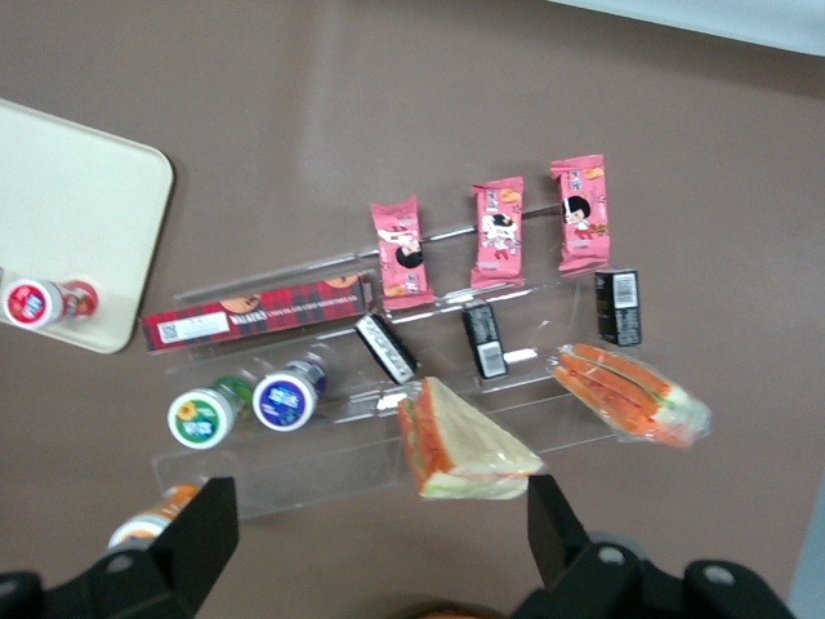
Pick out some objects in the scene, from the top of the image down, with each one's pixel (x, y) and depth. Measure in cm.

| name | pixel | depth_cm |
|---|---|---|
| pink snack packet | [582, 181] | 53.9 |
| white tray | [77, 201] | 61.9 |
| pink snack packet | [499, 203] | 54.3 |
| pink snack packet | [402, 267] | 55.2 |
| small black box | [618, 298] | 47.3 |
| white cap bottle | [27, 303] | 54.8 |
| red plaid biscuit box | [271, 311] | 51.3 |
| small black box | [478, 317] | 47.5 |
| small black box | [379, 335] | 48.0 |
| wrapped orange sushi | [630, 396] | 38.9 |
| white cap bottle | [285, 400] | 45.9 |
| white cap bottle | [200, 418] | 46.2 |
| clear acrylic display stand | [352, 445] | 63.1 |

